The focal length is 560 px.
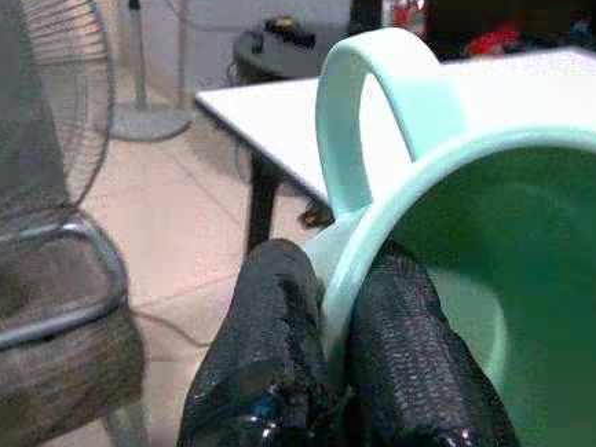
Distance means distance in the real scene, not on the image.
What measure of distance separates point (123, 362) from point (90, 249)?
14.1 centimetres

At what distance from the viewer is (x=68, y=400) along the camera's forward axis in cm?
60.6

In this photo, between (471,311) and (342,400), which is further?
(471,311)

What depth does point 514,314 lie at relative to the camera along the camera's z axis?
13.5 centimetres

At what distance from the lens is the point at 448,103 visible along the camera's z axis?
0.095 meters

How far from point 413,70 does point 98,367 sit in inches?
23.44

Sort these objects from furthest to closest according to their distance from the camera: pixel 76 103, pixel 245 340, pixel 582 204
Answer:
1. pixel 76 103
2. pixel 582 204
3. pixel 245 340

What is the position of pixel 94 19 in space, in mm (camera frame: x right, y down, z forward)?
(-205, -205, 553)

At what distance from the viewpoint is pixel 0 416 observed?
574 millimetres

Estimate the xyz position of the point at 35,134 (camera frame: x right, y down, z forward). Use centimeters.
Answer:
(-27.4, -9.3, 57.0)

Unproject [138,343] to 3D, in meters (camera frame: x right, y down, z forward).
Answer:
(-0.186, 0.139, 0.641)

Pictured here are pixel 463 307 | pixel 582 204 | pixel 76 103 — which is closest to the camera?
pixel 582 204

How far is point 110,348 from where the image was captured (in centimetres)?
61.0

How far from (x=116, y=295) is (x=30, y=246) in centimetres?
11.8

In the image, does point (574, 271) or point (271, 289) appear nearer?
point (271, 289)

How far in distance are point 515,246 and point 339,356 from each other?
7.0 centimetres

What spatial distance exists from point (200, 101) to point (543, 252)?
1.569 ft

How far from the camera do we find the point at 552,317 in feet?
0.421

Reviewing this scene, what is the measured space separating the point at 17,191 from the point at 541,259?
0.594m

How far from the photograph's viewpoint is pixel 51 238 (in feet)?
2.174

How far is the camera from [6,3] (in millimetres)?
509

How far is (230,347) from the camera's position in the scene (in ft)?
0.211
